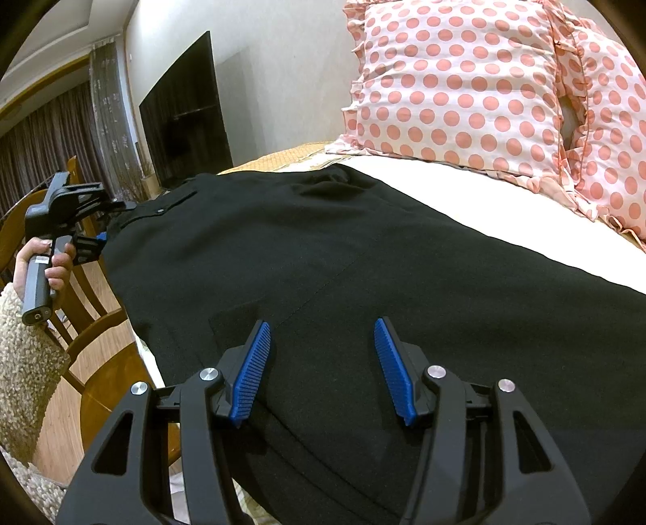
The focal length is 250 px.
The black pants located at (363,250) is less than 8.3 cm from camera, true?
no
depth of the bed located at (504,202)
Report lengths in cm. A rough figure will do.
25
What's the distance to the dark television located at (185,116) from the camera position in cm? A rough figure will do.
81
How much extra depth does the surface at (246,216) have over the surface at (451,262) in cm? A rough figure will do.
8
The surface at (183,201) nearer to the lens than the surface at (200,340)?
no
What distance is there between the bed located at (504,202) and the dark television located at (185,116) in cm? A rough figure will do.
112
Can you tell me which is farther away, the surface at (241,397) or the surface at (263,102)?
surface at (263,102)
